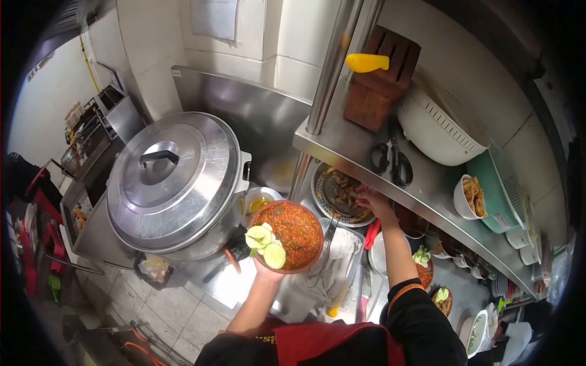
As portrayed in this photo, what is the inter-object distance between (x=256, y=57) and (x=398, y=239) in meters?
0.627

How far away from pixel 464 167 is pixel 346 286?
47.7cm

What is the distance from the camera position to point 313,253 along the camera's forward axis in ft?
1.304

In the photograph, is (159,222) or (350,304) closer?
(159,222)

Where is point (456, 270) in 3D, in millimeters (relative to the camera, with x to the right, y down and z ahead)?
(773, 413, 577)

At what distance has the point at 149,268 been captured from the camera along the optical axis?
0.808m

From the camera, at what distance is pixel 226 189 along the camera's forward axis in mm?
466

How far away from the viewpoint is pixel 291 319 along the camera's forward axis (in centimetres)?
44.0

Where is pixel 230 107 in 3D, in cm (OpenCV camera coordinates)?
(-25.5, -30.6, 66.6)

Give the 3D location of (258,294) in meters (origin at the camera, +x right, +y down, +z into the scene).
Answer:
(-0.080, 0.241, 0.356)

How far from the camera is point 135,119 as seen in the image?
1.713 feet

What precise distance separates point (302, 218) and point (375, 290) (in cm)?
37.4

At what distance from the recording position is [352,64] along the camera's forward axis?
0.433ft

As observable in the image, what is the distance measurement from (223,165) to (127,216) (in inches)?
12.74

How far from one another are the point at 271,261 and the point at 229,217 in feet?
1.144

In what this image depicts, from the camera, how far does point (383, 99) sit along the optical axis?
0.261m

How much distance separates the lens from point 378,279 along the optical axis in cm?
54.1

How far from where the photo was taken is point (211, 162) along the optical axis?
0.472 meters

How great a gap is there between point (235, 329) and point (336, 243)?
359 mm
